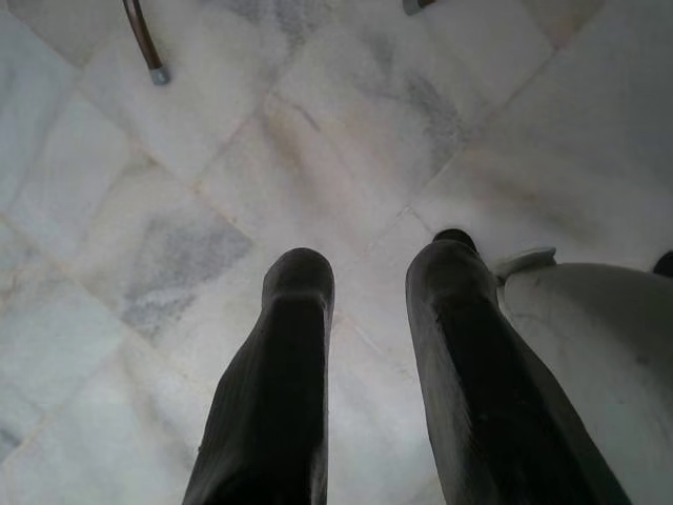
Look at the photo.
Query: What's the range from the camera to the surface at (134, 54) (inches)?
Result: Roughly 25.2 inches
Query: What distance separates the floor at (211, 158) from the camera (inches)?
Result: Roughly 25.1 inches
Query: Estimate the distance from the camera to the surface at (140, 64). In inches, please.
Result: Roughly 25.2 inches
